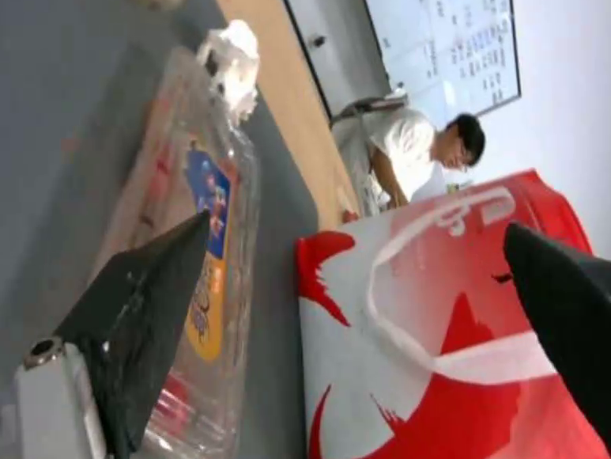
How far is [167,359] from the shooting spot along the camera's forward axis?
3.98 inches

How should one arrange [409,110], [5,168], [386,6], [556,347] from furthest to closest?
[386,6] > [409,110] > [5,168] > [556,347]

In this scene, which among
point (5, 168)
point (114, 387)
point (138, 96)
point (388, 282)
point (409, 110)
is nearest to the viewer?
point (114, 387)

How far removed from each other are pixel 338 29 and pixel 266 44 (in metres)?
2.777

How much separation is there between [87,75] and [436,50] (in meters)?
3.148

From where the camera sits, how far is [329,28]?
311.6 cm

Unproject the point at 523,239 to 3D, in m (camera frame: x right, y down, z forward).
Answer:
(0.065, 0.002, 0.110)

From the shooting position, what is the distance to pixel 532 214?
0.950ft

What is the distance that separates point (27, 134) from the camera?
194 mm

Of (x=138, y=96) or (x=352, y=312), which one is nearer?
(x=138, y=96)

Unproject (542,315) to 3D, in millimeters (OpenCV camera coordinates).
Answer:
(66, 18, 102)

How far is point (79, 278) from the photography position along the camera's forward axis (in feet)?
0.664

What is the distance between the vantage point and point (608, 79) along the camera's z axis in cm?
278.8

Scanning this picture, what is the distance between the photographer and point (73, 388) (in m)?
0.068

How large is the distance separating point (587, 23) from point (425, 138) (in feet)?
4.946

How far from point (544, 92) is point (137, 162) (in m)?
3.406

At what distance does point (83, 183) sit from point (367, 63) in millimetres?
3311

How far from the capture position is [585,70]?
2.779 meters

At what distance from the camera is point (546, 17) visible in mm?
2646

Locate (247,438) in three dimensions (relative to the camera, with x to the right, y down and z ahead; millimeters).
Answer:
(-44, 120, 293)

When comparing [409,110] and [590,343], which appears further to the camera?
[409,110]

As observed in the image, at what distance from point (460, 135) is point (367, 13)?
1174 mm

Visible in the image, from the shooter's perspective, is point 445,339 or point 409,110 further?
point 409,110
